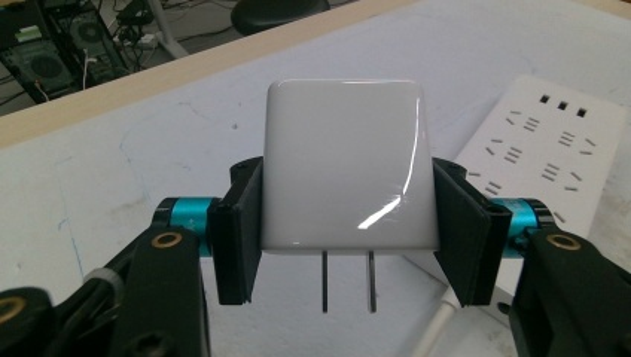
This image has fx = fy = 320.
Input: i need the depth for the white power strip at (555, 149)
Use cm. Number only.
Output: 23.2
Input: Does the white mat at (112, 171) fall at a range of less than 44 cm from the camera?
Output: yep
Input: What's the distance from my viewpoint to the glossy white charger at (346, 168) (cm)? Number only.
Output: 9.3
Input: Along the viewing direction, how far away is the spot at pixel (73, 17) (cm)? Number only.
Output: 124.1
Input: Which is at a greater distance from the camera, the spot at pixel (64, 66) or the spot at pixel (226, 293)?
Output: spot at pixel (64, 66)
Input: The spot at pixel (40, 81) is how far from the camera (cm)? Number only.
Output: 115.0
